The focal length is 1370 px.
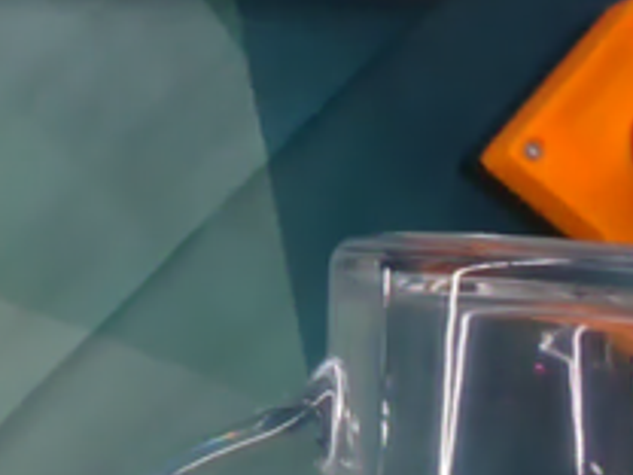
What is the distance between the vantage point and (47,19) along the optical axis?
1.612 feet

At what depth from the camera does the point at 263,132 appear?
0.502 meters

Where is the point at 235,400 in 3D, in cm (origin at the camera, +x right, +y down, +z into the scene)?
(-2.9, 5.9, 49.9)

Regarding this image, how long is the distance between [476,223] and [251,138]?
3.46 inches

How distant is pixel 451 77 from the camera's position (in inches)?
20.19

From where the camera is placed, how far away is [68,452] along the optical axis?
1.606 ft

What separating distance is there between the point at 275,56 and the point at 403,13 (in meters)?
0.050

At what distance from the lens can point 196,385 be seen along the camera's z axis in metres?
0.497

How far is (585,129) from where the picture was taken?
45.4 centimetres

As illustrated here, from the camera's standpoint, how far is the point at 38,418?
1.601 feet

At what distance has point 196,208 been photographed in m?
0.498

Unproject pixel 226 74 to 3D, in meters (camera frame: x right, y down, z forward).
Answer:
(-0.032, -0.060, 0.501)

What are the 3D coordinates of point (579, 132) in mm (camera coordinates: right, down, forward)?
(83, -34, 454)

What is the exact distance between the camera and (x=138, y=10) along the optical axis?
496 mm
